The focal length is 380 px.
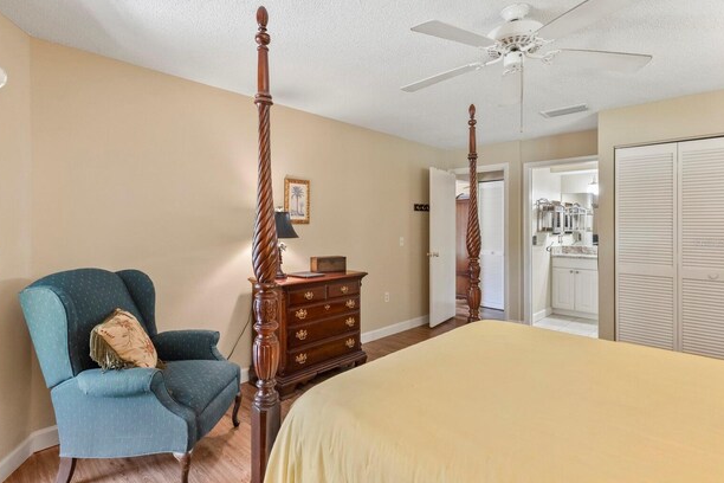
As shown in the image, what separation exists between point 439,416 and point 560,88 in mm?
2899

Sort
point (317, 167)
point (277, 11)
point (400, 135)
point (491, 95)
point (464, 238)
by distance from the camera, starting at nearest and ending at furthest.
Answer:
point (277, 11)
point (491, 95)
point (317, 167)
point (400, 135)
point (464, 238)

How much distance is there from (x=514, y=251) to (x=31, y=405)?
4748 mm

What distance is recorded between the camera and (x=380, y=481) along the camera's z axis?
106 centimetres

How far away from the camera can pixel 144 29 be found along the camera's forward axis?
2121 mm

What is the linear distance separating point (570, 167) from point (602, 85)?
2704 mm

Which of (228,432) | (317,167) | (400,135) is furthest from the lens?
(400,135)

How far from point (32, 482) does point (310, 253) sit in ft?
7.94

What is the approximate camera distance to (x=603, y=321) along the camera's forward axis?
12.3 feet

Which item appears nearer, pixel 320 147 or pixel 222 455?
pixel 222 455

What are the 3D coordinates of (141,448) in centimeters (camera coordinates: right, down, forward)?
(-108, 101, 184)

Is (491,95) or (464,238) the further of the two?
(464,238)

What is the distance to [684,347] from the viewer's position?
10.9 feet

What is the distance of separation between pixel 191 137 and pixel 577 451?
117 inches

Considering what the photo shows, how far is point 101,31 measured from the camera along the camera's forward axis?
7.04 ft

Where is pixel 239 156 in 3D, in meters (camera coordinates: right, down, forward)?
(-1.03, -0.71, 3.16)

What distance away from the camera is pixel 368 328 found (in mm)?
4296

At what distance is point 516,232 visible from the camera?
4792mm

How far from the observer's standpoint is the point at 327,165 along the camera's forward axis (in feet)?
12.7

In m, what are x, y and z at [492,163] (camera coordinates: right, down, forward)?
(1.73, -1.03, 5.01)

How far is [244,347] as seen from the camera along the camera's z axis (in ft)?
10.6

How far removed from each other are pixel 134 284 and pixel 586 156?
457 centimetres

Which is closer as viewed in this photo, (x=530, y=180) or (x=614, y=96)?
(x=614, y=96)
